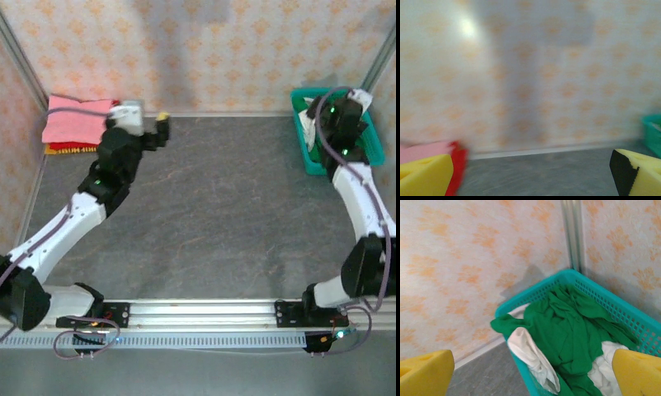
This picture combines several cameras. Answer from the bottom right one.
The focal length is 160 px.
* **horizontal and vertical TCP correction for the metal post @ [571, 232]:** 10 cm to the right and 4 cm up.
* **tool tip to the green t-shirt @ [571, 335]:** 31 cm.
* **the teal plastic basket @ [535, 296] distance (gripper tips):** 37 cm.
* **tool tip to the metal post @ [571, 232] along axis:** 37 cm.
